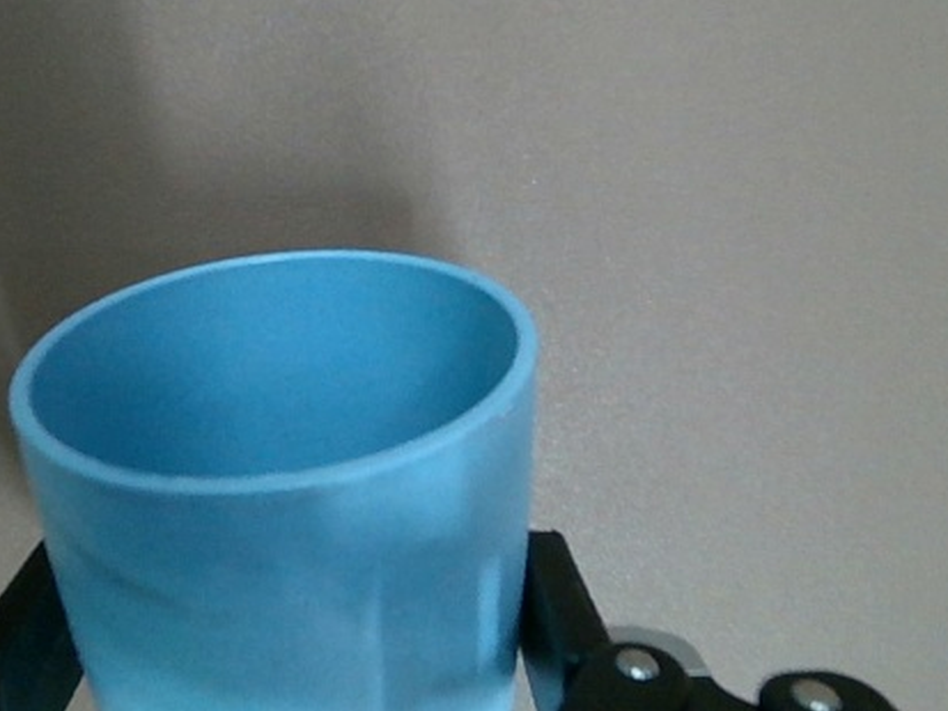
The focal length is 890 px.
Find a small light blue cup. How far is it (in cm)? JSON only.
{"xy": [278, 443], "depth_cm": 17.3}
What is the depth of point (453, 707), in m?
0.125
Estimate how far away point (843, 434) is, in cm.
19.6
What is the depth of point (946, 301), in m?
0.195
